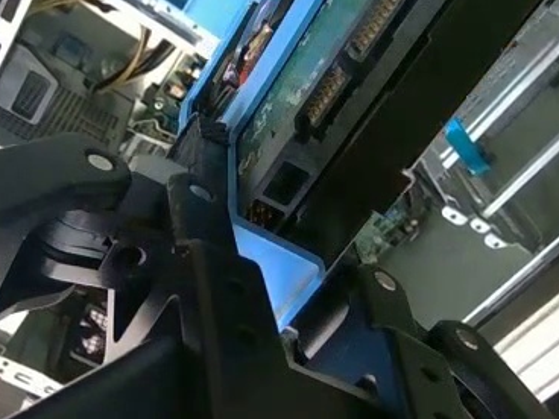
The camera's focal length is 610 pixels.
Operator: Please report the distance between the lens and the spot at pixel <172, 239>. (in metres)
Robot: 0.105 metres.
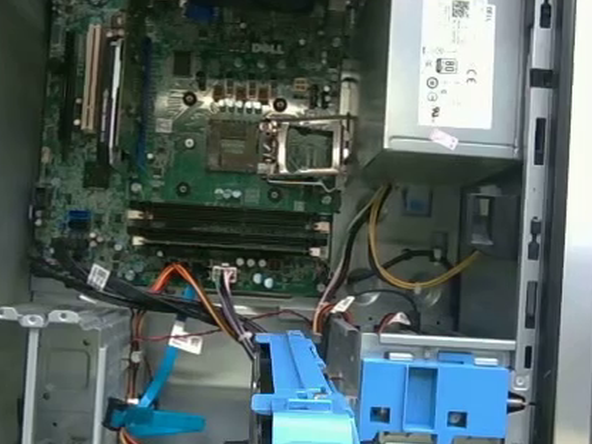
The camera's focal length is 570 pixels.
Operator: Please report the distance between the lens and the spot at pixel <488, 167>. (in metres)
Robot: 0.362 metres.
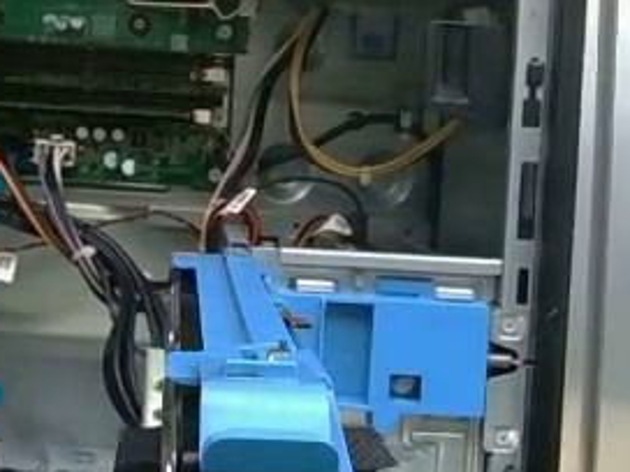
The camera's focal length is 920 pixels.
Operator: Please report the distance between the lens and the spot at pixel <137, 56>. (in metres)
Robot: 0.445 metres.
